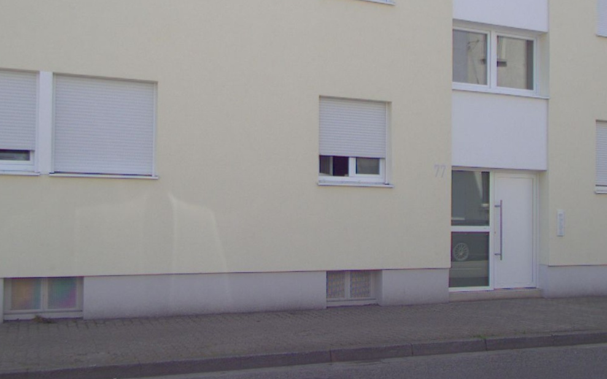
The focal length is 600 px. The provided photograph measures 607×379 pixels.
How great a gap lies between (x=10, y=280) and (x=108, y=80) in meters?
2.82

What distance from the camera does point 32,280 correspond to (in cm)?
766

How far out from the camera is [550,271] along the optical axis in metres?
11.0

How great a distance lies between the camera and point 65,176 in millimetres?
7645

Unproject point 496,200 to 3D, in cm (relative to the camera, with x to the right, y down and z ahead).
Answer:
(333, 20, 1074)

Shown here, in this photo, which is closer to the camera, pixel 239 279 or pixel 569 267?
pixel 239 279

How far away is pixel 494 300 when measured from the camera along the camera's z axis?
8795mm

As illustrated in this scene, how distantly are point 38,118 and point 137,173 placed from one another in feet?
4.60

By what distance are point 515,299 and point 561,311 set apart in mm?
795

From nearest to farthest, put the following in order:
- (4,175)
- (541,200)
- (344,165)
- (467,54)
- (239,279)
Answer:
(4,175) < (239,279) < (344,165) < (541,200) < (467,54)

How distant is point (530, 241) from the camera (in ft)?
36.3

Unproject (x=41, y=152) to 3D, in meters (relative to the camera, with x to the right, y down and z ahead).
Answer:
(-3.34, -0.46, 7.50)

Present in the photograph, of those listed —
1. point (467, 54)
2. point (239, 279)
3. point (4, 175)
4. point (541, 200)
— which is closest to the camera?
point (4, 175)

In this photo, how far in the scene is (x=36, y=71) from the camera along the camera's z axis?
7488mm

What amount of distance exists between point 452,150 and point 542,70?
2.36 meters

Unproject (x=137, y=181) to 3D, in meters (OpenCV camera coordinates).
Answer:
(-2.25, -0.11, 8.00)

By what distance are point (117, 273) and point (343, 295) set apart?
329 cm

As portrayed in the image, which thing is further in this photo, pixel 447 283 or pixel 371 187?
pixel 447 283

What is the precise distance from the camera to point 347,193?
30.4 feet

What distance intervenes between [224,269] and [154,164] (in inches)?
68.4

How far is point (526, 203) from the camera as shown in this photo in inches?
436

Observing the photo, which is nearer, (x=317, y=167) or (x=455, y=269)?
(x=317, y=167)

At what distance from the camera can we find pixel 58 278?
7.83 meters
